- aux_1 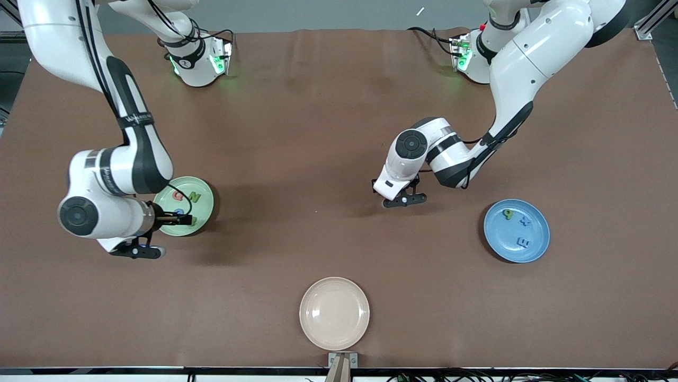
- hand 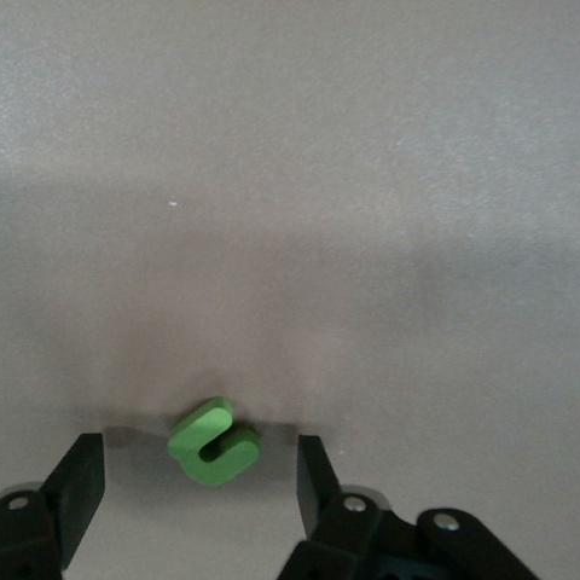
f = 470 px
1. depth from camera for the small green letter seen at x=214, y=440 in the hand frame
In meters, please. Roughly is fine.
0.16 meters
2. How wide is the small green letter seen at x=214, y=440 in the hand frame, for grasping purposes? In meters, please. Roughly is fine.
0.02 meters
